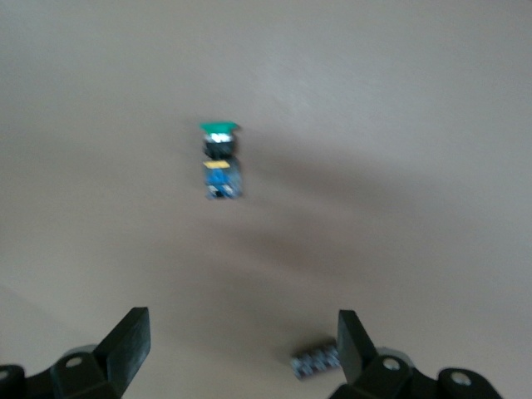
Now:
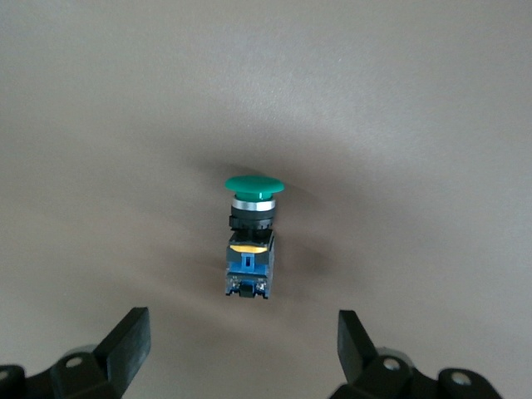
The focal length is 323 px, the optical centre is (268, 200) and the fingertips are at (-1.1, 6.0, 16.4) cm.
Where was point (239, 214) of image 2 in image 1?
[210, 145]
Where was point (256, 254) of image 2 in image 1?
[223, 169]
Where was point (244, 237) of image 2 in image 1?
[215, 160]
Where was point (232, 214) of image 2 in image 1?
[205, 146]
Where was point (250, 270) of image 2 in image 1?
[221, 181]
